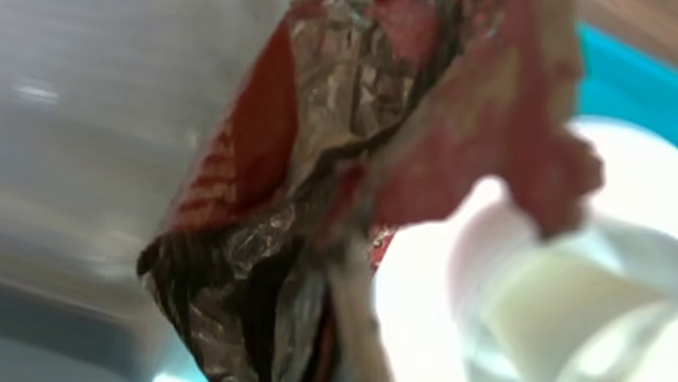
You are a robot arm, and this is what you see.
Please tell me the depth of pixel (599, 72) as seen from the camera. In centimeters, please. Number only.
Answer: 23.9
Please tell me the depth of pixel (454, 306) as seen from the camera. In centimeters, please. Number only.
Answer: 25.4
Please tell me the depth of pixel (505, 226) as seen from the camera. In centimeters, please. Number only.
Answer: 24.5
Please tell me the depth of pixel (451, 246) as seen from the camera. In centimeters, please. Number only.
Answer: 24.6
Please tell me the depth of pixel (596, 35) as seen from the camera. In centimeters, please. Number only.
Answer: 22.8
